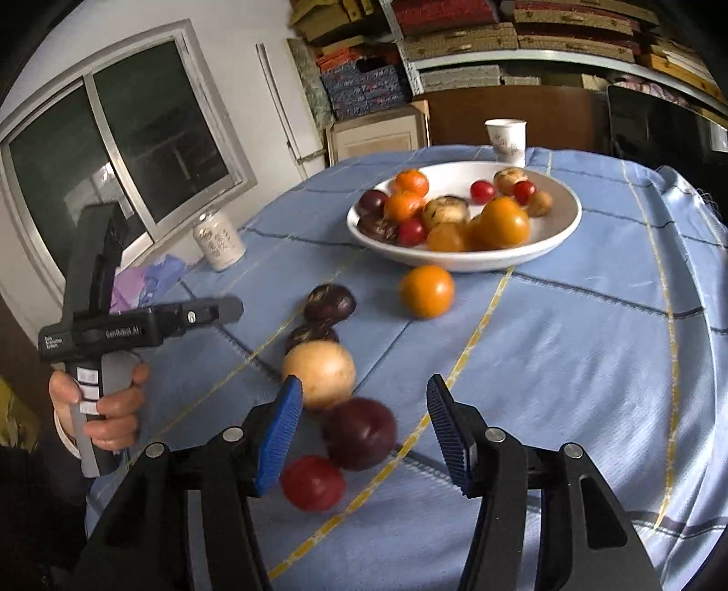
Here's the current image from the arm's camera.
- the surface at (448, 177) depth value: 35.5 centimetres
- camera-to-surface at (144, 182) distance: 91.5 centimetres
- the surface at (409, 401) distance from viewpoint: 16.1 centimetres
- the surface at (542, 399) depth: 13.3 centimetres
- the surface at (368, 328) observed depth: 21.6 centimetres
